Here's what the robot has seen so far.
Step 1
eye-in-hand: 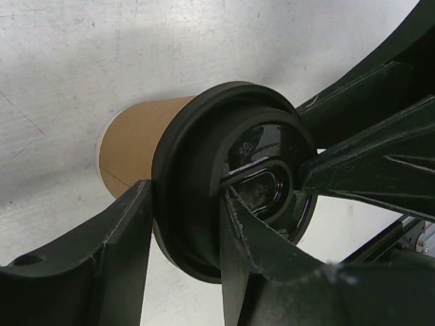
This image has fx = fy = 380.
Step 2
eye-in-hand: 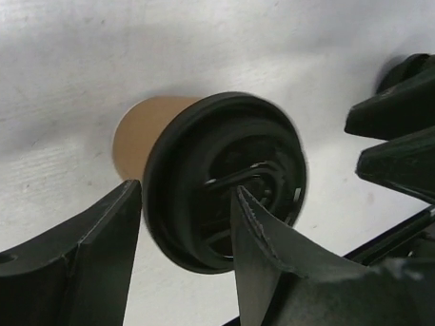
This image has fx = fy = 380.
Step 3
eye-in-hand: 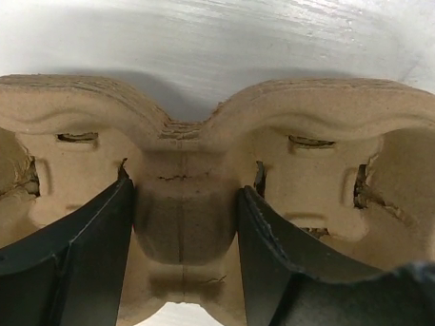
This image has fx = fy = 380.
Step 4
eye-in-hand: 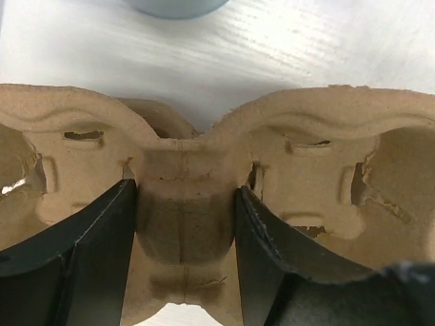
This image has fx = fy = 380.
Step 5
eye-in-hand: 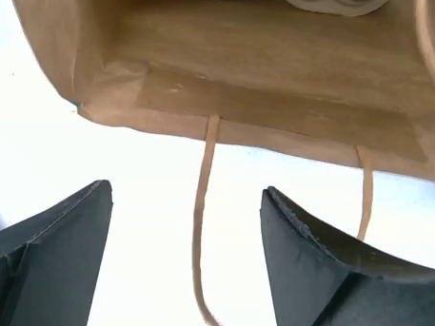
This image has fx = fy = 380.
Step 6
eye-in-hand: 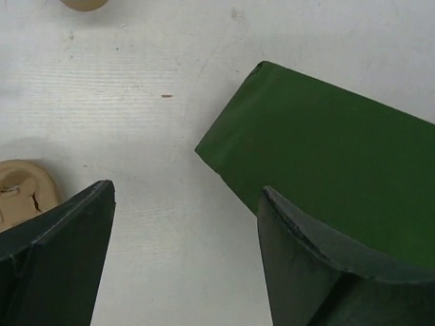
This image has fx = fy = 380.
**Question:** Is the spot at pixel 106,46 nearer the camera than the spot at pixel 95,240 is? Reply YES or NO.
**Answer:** NO.

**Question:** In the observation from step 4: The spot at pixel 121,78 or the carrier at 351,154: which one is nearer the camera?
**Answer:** The carrier at 351,154, it seems.

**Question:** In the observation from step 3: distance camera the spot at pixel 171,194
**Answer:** Close to 13.0 centimetres.

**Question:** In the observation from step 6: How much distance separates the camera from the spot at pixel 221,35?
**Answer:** That's 44.2 centimetres.

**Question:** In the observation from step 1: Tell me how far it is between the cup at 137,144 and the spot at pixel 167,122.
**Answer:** Roughly 2.1 centimetres in a straight line.

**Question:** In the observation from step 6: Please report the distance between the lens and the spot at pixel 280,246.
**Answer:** I'd say 10.9 centimetres.

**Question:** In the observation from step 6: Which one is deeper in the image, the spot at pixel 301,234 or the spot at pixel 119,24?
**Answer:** The spot at pixel 119,24 is the more distant one.

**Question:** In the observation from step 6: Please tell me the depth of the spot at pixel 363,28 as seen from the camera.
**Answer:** About 48.3 centimetres from the camera.

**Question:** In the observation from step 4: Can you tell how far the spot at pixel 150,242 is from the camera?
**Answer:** The spot at pixel 150,242 sits about 13.8 centimetres away.

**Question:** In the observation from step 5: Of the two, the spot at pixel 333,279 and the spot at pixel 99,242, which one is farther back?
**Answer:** The spot at pixel 99,242, it's more distant.

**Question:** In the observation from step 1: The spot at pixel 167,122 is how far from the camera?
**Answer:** I'd say 17.5 centimetres.

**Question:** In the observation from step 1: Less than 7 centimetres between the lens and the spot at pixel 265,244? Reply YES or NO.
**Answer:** NO.

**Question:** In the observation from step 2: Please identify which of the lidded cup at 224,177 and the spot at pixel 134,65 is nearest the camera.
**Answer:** The lidded cup at 224,177 is closer to the camera.

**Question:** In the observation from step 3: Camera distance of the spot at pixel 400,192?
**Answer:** 14.9 centimetres, roughly.

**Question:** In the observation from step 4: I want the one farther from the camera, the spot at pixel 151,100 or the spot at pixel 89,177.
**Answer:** That would be the spot at pixel 151,100.

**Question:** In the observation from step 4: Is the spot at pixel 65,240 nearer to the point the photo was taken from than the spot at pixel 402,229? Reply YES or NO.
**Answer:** YES.

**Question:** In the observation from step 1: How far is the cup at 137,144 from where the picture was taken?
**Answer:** Depth: 18.4 centimetres.

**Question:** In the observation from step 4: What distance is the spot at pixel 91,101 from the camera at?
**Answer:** 12.6 centimetres or so.

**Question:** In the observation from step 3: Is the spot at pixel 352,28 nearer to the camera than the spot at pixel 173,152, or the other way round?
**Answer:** Closer: the spot at pixel 173,152

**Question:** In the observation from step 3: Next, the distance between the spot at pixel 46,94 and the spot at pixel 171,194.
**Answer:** Somewhere around 5.4 centimetres.

